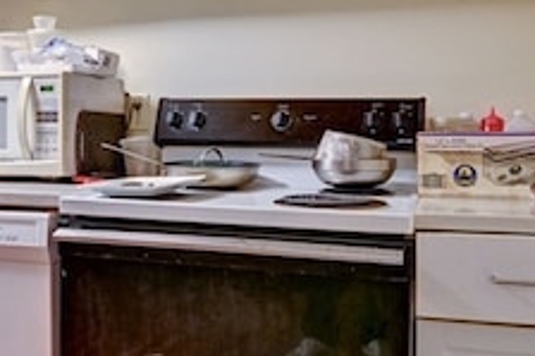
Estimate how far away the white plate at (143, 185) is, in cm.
171.7
